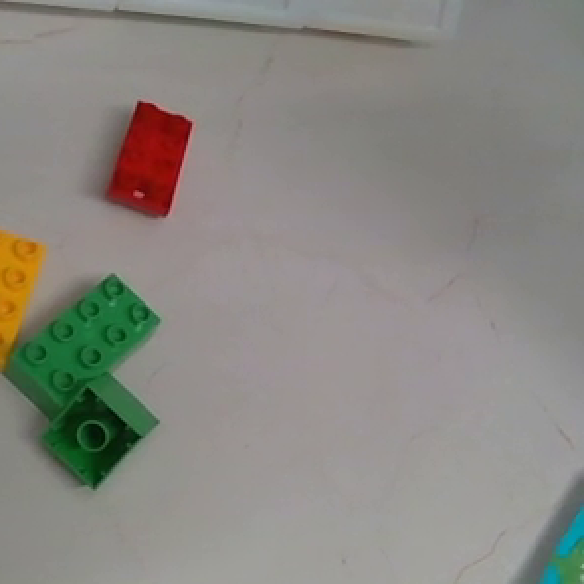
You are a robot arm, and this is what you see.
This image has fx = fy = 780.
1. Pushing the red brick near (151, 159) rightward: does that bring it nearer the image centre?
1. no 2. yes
2
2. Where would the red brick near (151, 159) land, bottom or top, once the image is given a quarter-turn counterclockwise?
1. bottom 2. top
1
